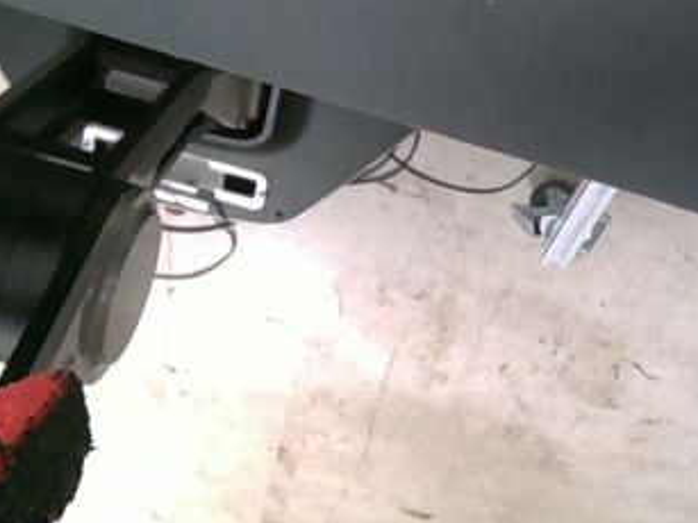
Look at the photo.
(1) Estimate how far from the lens point column 405, row 317 is. (Unit: cm) A rough figure will do. Write numbers in words.
Solution: One hundred fifty-nine centimetres.
(2) Measure point column 405, row 317 to point column 219, row 119, straight line. (Unit: cm) A rough figure will do. Write numbers in words.
Solution: Eighty-one centimetres.
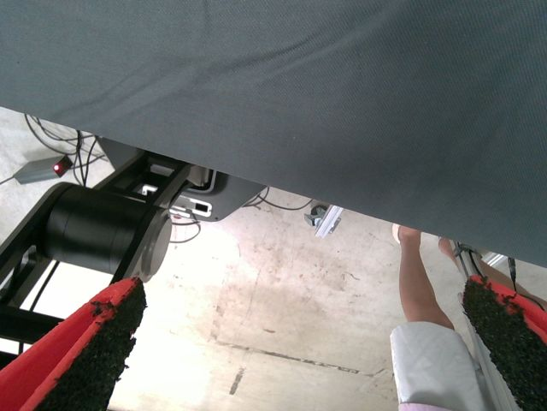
(3) Estimate how far from the lens point column 462, row 101 is. (Unit: cm) A rough figure will do. Write numbers in words.
Solution: Seventeen centimetres.
(4) Measure point column 136, row 86 to point column 64, row 86, straight line. (Unit: cm) A rough figure will do. Write numbers in words.
Solution: Four centimetres.
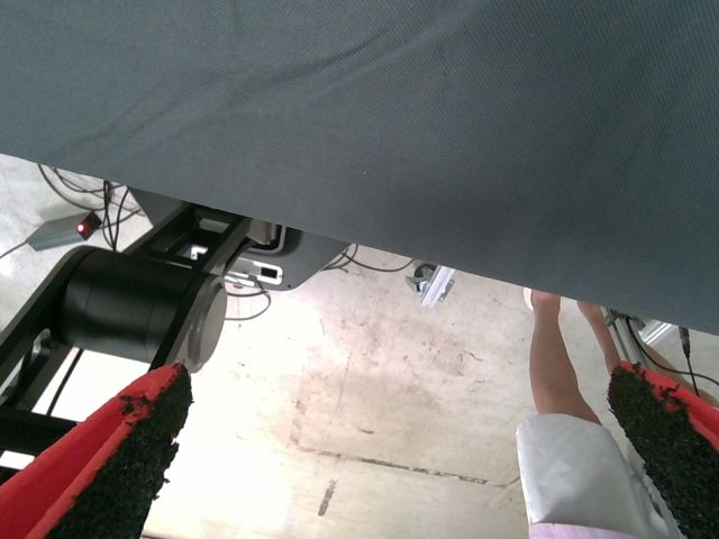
(5) Estimate how far from the lens point column 244, row 257 is. (Unit: cm) A rough figure will do. Write numbers in words.
Solution: Ninety-six centimetres.
(6) Measure point column 367, row 131 to point column 379, row 179, straight line. (Unit: cm) A rough figure will do. Write numbers in words.
Solution: Two centimetres.
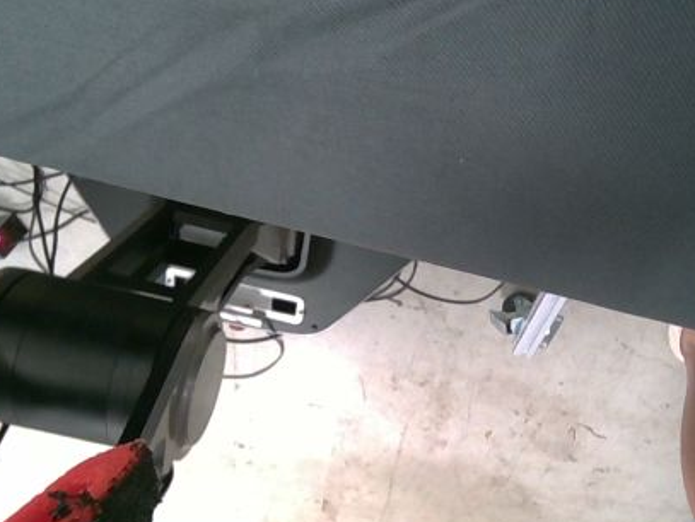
(7) Estimate how far from the lens point column 378, row 405 is. (Unit: cm) A rough figure will do. Write numbers in words.
Solution: One hundred fifty-nine centimetres.
(8) Measure point column 188, row 335 to point column 648, row 507, straight line. (Unit: cm) A rough figure will do. Write numbers in words.
Solution: One hundred fifty-nine centimetres.
